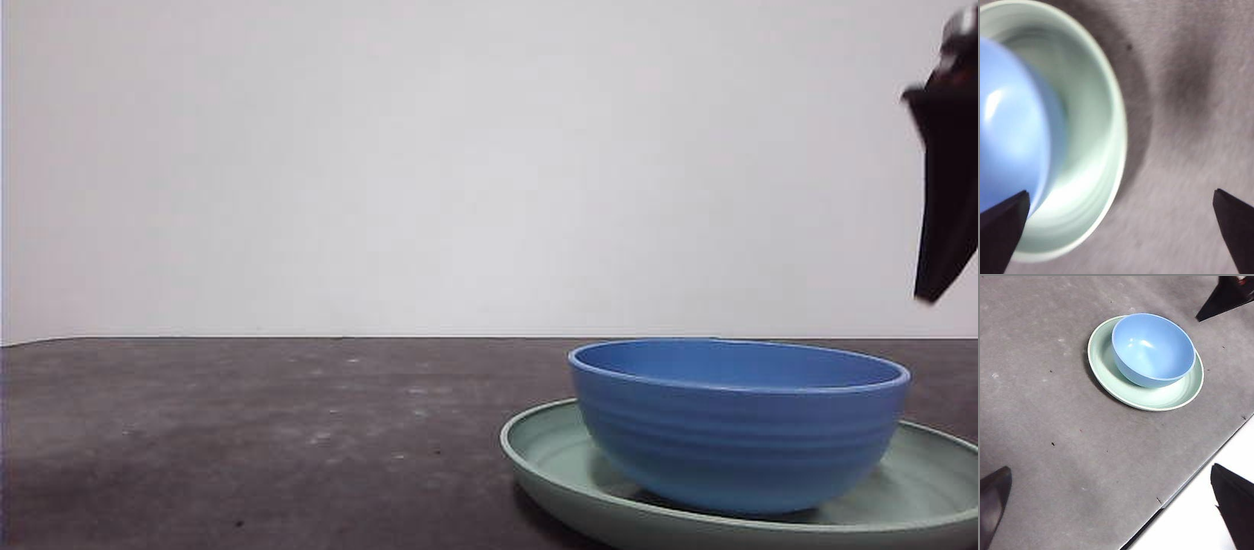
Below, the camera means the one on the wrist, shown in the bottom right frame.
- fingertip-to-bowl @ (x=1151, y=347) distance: 38.4 cm.
